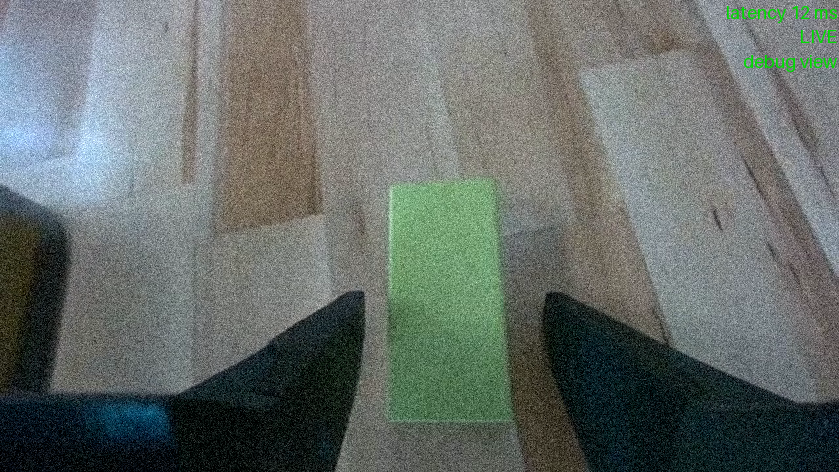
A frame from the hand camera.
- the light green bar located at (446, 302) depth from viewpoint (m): 0.103
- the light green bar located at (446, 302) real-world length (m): 0.059
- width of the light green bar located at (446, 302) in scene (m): 0.028
